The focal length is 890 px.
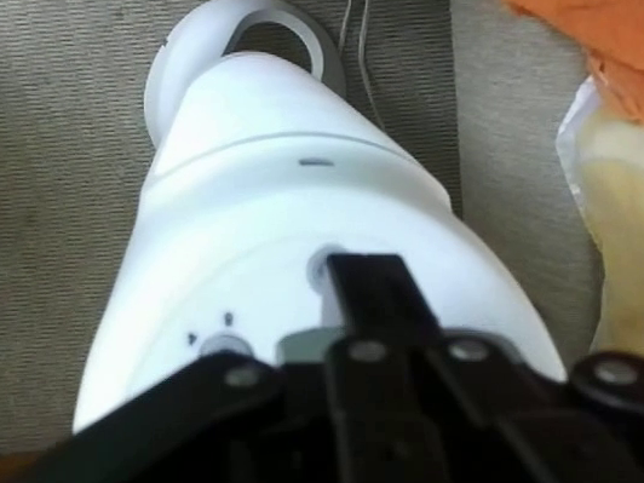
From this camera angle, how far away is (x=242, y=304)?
0.20 metres

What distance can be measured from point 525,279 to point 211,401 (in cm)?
79.0

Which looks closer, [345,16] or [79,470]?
[79,470]

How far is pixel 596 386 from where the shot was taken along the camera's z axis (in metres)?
0.12

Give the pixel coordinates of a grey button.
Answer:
(323, 266)

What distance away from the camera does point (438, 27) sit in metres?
1.12

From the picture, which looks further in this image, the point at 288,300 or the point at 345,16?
the point at 345,16

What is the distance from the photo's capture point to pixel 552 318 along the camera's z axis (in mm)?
843

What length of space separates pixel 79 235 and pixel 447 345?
1088mm

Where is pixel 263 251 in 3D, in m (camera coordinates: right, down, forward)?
(-0.014, 0.002, 0.206)

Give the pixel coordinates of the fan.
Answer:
(264,207)

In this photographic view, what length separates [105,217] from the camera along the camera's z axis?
1165mm

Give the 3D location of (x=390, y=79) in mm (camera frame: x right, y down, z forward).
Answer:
(84, -208, 1151)

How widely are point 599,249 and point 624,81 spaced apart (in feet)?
0.53

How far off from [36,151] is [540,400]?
1096mm

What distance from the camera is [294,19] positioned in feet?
3.54

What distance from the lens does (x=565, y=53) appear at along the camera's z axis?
72.0 centimetres

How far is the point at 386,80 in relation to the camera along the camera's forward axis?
3.781ft

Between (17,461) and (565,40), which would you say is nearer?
(565,40)
